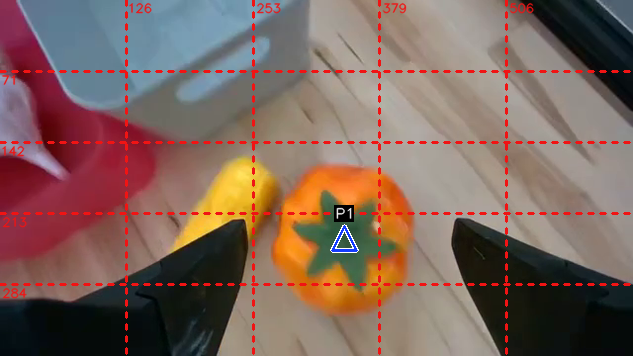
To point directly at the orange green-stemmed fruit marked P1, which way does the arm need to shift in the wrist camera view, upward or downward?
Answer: Down
